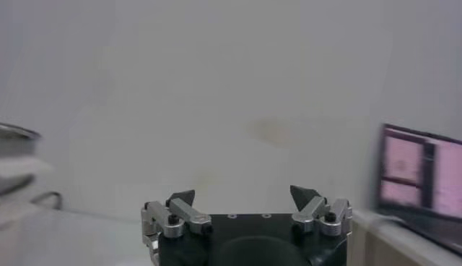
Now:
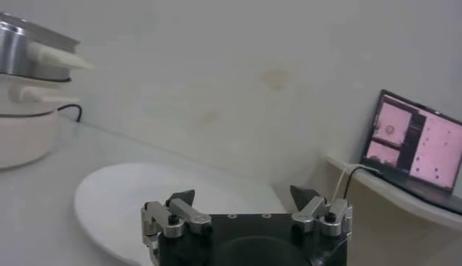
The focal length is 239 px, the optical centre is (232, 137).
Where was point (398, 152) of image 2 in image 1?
[415, 188]
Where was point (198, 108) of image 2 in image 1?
[188, 174]
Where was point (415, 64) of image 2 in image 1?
[410, 92]
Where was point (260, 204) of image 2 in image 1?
out of view
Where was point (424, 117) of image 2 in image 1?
[433, 145]
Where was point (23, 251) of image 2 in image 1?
out of view
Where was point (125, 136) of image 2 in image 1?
[112, 218]
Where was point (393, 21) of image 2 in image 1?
[377, 54]
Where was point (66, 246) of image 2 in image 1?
out of view
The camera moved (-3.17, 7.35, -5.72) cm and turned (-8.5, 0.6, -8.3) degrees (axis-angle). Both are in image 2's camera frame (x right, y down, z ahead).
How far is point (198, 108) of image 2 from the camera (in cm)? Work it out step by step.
Match in image 1: (188, 174)
Lens distortion: small
Without the rotation = (188, 174) rotated by (8.5, -0.6, 8.3) degrees = (184, 132)
Disparity in y = 132 - 108 = 24 px
Pixels from centre = 132 - 137 = -5 px
Depth = (focal length * move down - pixels from centre * move ahead) / disparity = (239 * 7.35 - (-5) * (-5.72)) / 24 = (1756.65 - 28.6) / 24 = 1728.05 / 24 = 72.0 cm
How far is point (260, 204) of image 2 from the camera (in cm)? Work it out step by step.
Match in image 1: out of view, so can't triangulate
Depth by eye ≈ 59.1 cm
